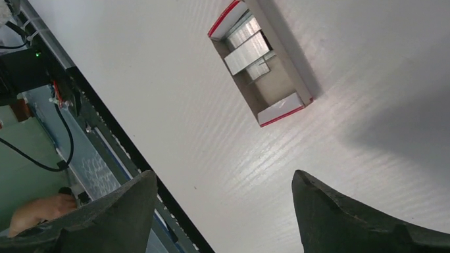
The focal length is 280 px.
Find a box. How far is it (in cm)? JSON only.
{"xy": [245, 35], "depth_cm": 16.6}
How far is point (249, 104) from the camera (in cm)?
17.9
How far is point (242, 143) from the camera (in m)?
0.21
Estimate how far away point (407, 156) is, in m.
0.13
